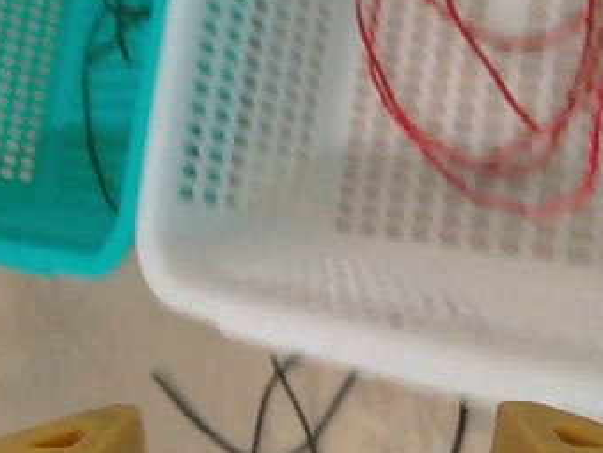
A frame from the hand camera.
fingertip approach distance the white basket at column 297, row 228: 26.3 centimeters
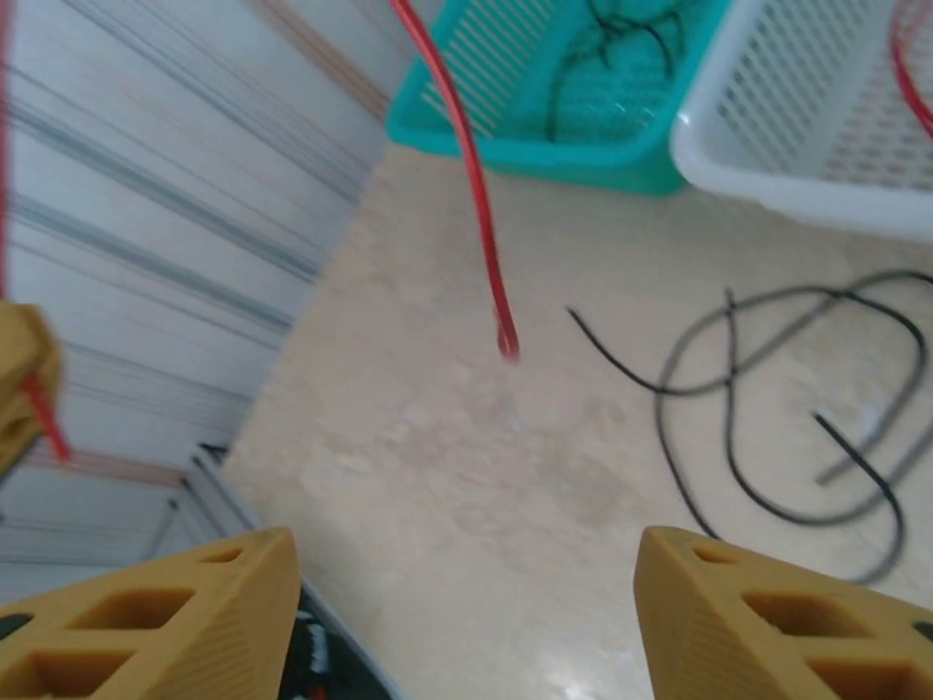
fingertip approach distance the white basket at column 795, row 120: 30.4 centimeters
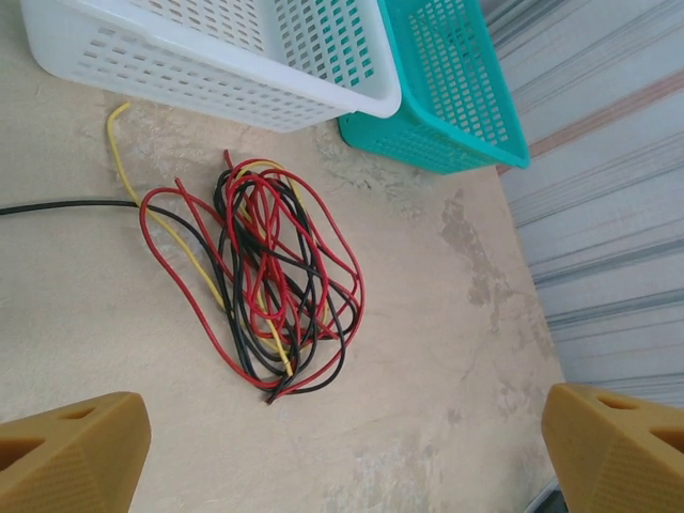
fingertip approach distance the teal basket at column 419, row 136: 34.9 centimeters
